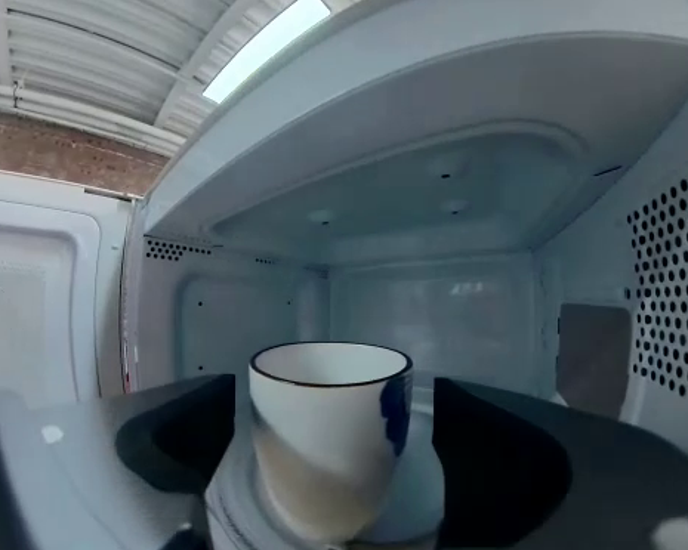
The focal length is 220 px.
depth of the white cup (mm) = 54
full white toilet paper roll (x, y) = not found
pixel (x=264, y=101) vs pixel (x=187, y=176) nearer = pixel (x=264, y=101)
